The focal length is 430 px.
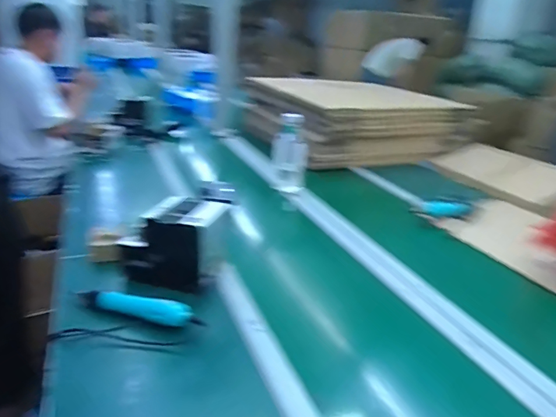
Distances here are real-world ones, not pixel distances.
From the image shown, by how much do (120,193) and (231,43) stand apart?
3.175 feet

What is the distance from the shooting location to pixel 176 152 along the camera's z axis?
1.94 m

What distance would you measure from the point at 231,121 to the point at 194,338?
1.63 meters

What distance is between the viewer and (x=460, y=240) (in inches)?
46.34

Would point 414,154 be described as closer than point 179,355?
No

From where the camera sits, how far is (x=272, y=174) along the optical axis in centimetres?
142.9

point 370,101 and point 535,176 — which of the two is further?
point 370,101

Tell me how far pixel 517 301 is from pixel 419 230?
31.6cm

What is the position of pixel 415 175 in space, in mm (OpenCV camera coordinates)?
(542, -132, 1699)

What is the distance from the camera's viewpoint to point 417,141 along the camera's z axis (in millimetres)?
1697

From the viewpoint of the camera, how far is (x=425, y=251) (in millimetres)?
1193

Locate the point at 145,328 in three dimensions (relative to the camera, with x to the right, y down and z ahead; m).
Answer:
(-0.223, 0.204, 0.732)

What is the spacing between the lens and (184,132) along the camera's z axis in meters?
2.12

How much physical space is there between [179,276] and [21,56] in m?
1.34

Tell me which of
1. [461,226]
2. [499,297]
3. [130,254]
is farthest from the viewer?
[461,226]

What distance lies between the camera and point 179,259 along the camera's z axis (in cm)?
83.4

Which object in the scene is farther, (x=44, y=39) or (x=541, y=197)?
(x=44, y=39)

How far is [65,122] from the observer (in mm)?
1812

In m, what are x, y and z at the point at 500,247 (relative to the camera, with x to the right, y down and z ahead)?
(0.594, 0.105, 1.153)

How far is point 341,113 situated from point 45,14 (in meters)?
1.25

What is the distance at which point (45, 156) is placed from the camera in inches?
72.14

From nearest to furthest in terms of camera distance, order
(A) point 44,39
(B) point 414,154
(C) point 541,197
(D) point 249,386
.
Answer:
(D) point 249,386, (C) point 541,197, (B) point 414,154, (A) point 44,39

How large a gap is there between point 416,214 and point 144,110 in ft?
4.17
